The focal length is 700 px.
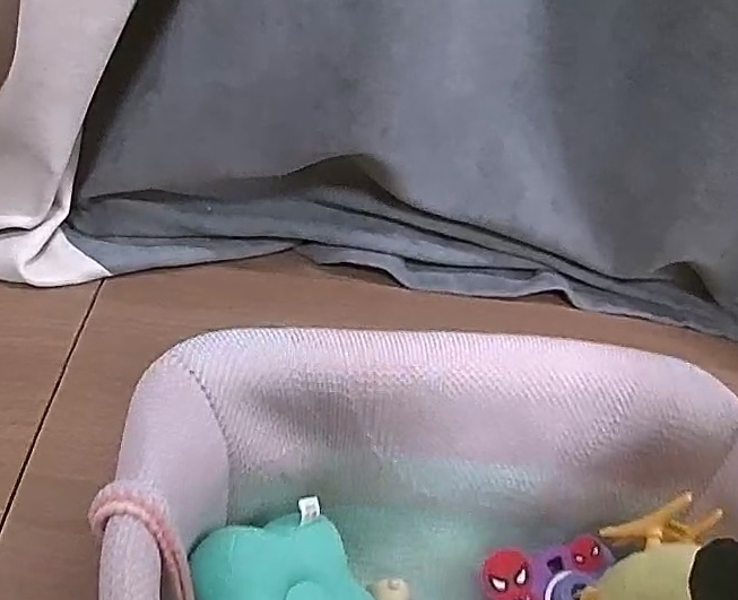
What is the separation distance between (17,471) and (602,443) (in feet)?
0.867

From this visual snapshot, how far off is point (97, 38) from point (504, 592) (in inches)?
13.44

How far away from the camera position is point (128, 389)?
36.0 centimetres

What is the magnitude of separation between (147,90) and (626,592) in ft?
1.196

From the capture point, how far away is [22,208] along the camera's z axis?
0.420 meters

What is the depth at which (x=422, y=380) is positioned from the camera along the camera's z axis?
234 mm

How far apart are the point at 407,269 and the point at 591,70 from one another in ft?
0.644

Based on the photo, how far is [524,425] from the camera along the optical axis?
24.6 cm

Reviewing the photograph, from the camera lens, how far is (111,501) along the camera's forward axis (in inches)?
6.26

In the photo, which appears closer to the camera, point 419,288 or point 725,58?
point 725,58

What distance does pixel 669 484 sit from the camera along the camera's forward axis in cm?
25.5

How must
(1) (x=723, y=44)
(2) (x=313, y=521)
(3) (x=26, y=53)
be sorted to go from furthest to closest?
(1) (x=723, y=44) > (3) (x=26, y=53) > (2) (x=313, y=521)

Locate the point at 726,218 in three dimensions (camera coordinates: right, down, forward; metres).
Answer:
(0.261, -0.068, 0.458)

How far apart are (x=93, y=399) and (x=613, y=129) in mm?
381

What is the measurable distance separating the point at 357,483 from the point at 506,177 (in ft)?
0.982

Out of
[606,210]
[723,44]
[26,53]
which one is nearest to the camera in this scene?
[26,53]

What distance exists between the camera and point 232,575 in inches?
7.79

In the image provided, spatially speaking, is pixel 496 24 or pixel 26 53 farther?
pixel 496 24

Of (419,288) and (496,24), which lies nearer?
(496,24)

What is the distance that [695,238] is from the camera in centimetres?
47.7

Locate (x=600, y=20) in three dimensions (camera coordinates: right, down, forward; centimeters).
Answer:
(16.1, -18.7, 42.2)

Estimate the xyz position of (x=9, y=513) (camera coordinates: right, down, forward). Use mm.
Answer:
(-162, 95, 276)

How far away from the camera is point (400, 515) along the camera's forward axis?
0.835 feet
